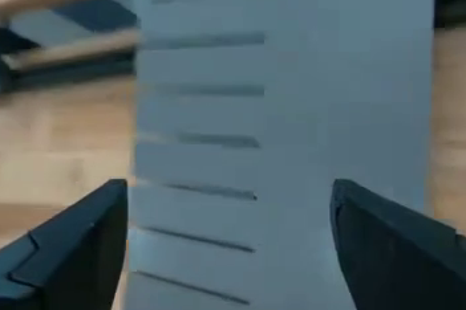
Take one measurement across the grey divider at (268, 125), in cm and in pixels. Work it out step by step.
Real size ≈ 18.0 cm
Endpoints: (138, 120), (428, 132)
Apparent size = sqrt((428 - 138)^2 + (132 - 120)^2) = 290 px
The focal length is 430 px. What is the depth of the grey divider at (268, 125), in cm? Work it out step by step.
Depth = focal length * real size / apparent size = 430 * 18.0 / 290 = 26.7 cm
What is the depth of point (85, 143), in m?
0.357
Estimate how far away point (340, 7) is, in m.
0.242
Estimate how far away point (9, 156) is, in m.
0.402
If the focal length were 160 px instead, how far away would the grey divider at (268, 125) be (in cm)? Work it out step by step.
Depth = focal length * real size / apparent size = 160 * 18.0 / 290 = 9.9 cm
